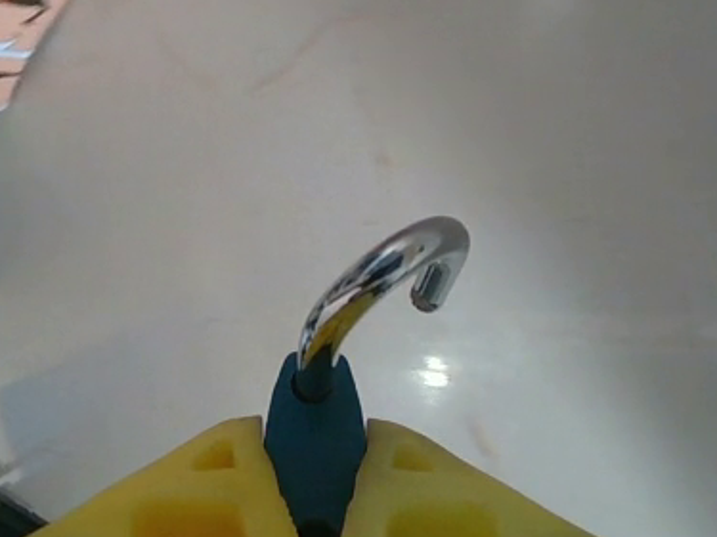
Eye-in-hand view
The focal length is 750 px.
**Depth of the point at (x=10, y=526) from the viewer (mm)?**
About 490 millimeters from the camera.

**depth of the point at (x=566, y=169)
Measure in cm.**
15.2 centimeters or so.

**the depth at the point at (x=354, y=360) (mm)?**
That's 215 millimeters.

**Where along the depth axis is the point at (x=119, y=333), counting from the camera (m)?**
Somewhere near 0.306 meters.

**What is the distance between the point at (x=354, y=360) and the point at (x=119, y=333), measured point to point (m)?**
It comes to 0.133 meters.

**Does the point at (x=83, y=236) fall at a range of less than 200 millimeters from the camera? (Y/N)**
N.

